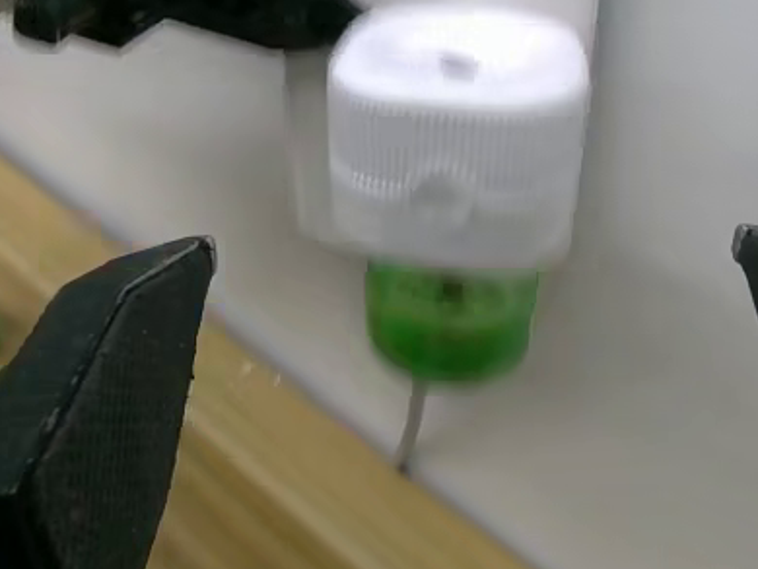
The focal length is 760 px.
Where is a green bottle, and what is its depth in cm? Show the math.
Location: (444, 325)
Opposite edges: (367, 320), (530, 330)
Size in the image = sqrt((530 - 367)^2 + (330 - 320)^2) = 163 px
Physical size: about 5.1 cm
Depth = focal length * physical size / size in the image = 760 * 5.1 / 163 = 23.8 cm
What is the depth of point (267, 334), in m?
0.44
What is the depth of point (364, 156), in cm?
14.6
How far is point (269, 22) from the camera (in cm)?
20.4
